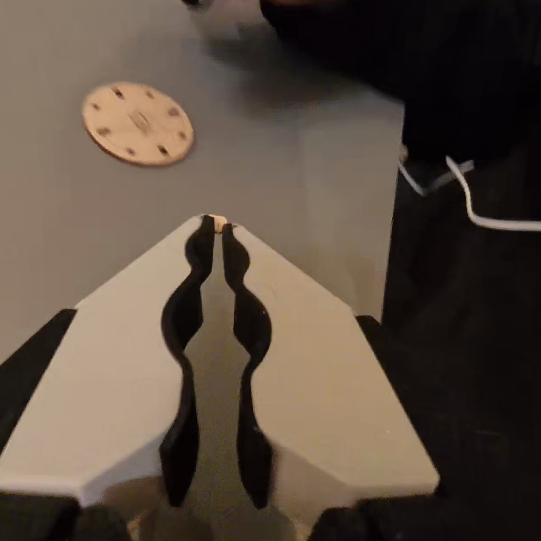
Q1. am i right that point (156, 248) is further from camera than point (328, 481)
A1. Yes.

Q2. For my depth test, please say which of point (252, 337) and point (443, 353) is the farther object.
A2. Point (443, 353), I'd say.

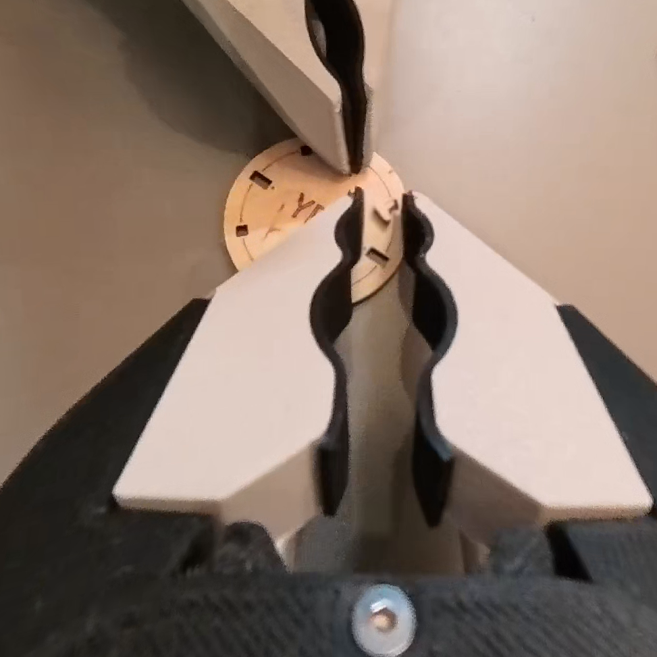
Q3. am i right that point (323, 39) is further from camera than point (128, 455)
A3. Yes.

Q4. For my depth test, please say which of point (358, 22) and point (384, 197) is the farther object.
A4. Point (384, 197), I'd say.

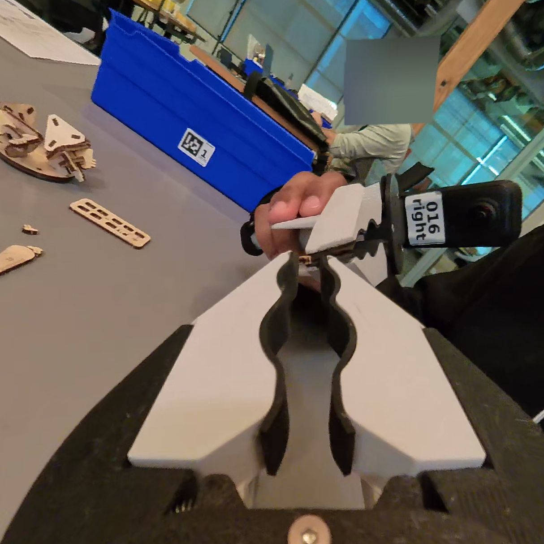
Q5. am i right that point (73, 255) is further from camera than point (510, 168)
A5. No.

Q6. For my depth test, please say which of point (387, 234) and point (25, 314) is the farther object.
A6. Point (387, 234), I'd say.

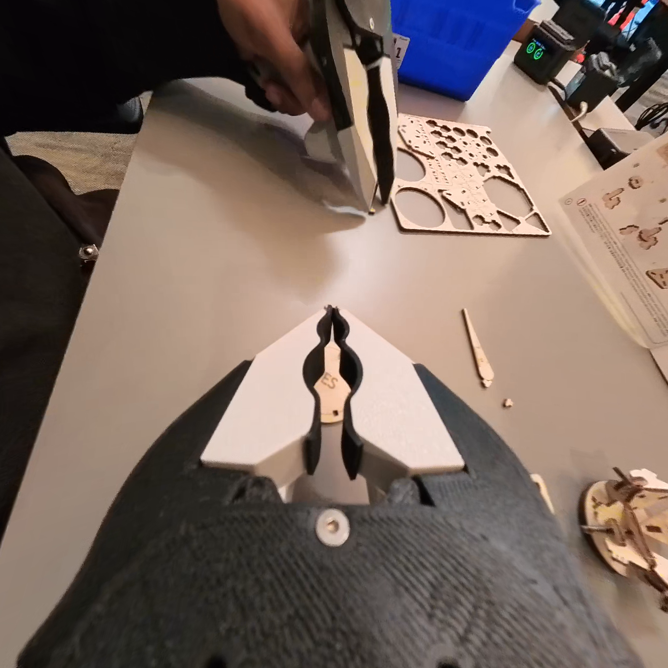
Q7. am i right that point (9, 397) is further from camera than point (482, 273)
A7. No.

Q8. For my depth test, please say which of point (175, 48) and point (643, 487) is the farther object.
A8. Point (175, 48), I'd say.

